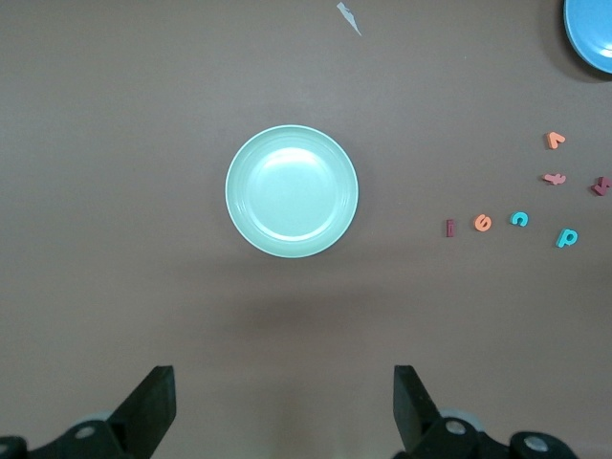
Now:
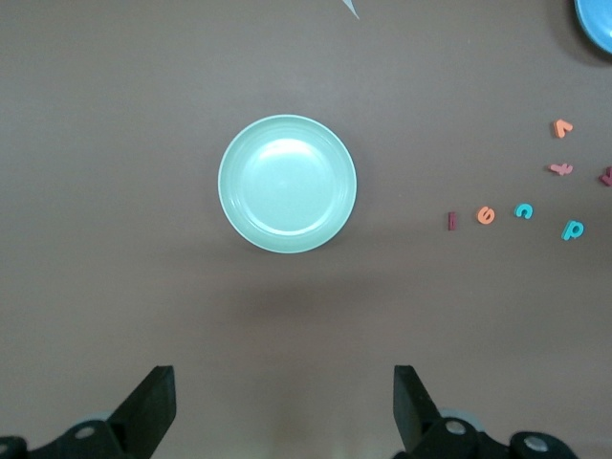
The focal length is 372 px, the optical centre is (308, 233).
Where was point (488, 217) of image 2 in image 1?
[485, 224]
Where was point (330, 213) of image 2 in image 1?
[332, 220]
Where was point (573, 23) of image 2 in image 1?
[563, 42]
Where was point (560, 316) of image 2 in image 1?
[556, 322]
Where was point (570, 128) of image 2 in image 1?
[562, 140]
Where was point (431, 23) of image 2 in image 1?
[430, 40]
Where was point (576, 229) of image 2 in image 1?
[570, 236]
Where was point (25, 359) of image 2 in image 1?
[32, 360]
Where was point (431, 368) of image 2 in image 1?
[431, 373]
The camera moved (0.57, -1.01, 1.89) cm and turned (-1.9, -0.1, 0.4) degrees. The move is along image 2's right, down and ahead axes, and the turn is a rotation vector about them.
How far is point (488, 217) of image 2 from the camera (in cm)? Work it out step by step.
Match in image 1: (485, 224)
Lens distortion: small
Without the rotation = (485, 224) rotated by (1.9, 0.1, -0.4) degrees = (486, 210)
Shift in y = 210 - 217 = -7 px, too small to triangulate
Depth ≈ 56.7 cm
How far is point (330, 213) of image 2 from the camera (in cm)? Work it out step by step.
Match in image 1: (332, 220)
Lens distortion: small
Without the rotation = (332, 220) rotated by (1.9, 0.1, -0.4) degrees = (333, 207)
Shift in y = 207 - 213 = -6 px, too small to triangulate
Depth ≈ 55.2 cm
